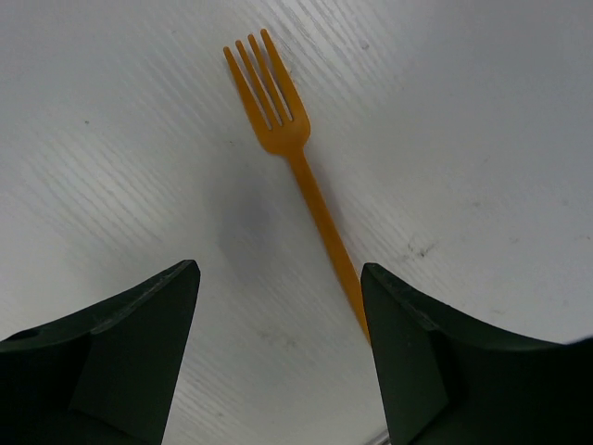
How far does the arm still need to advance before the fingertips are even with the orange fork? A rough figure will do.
46 millimeters.
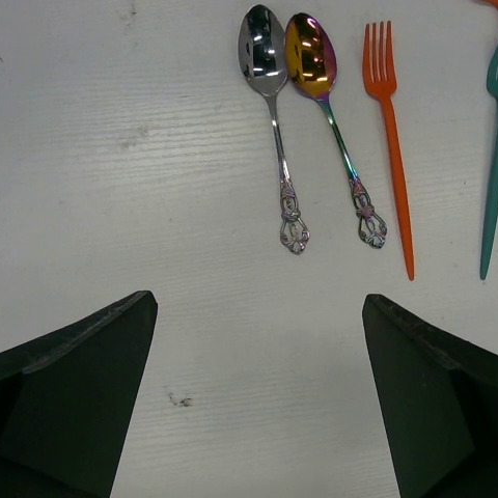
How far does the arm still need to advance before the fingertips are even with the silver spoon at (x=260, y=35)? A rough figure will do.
190 millimeters.
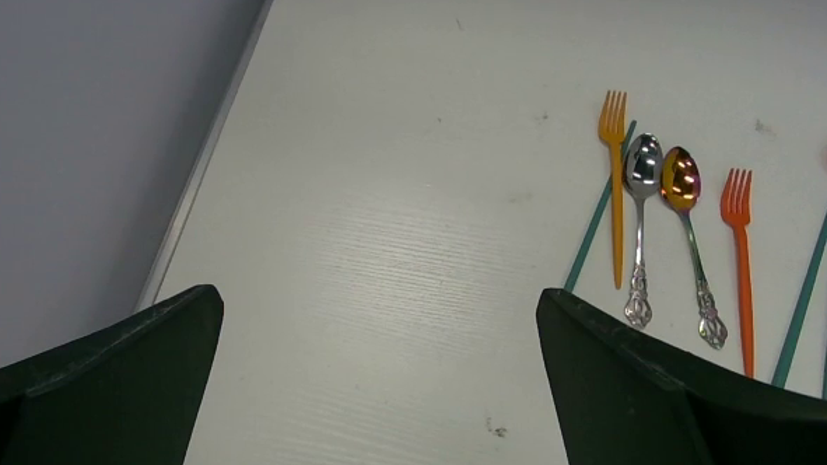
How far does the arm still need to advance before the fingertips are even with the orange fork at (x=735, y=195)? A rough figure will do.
232 millimeters.
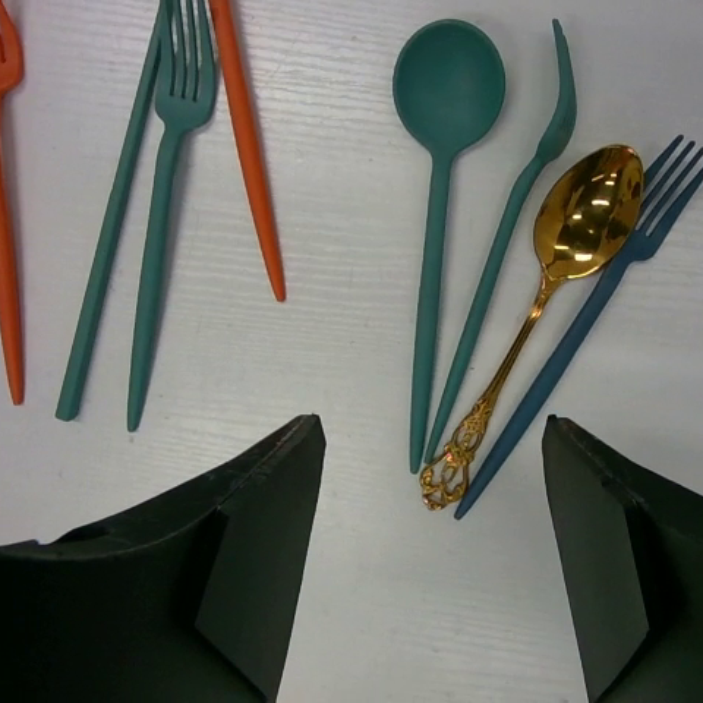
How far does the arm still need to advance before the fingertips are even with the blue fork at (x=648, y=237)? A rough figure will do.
98 millimeters.
